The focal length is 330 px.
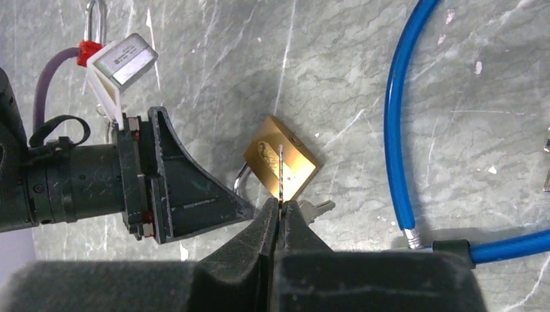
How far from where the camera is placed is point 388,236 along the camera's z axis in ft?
0.823

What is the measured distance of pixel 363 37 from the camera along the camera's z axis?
25.1cm

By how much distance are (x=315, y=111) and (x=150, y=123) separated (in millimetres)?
132

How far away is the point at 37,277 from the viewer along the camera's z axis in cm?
3.5

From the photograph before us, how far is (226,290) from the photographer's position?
0.045 meters

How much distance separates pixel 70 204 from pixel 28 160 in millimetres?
39

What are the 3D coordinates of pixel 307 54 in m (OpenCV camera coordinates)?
(0.028, -0.087, 0.282)

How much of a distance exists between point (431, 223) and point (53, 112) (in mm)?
634

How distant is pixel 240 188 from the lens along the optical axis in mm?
341

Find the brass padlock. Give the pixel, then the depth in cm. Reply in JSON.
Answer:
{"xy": [299, 166], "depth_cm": 27.7}

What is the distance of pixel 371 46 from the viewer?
0.247 m

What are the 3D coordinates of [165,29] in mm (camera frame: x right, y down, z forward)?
(-128, -147, 393)

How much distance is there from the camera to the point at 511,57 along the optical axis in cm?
19.5

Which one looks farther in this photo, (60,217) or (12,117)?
(60,217)

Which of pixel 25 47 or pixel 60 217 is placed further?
pixel 25 47

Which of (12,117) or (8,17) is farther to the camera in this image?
(8,17)

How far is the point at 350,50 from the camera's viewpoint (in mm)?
258

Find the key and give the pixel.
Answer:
(281, 177)

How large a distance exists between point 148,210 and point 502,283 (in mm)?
259
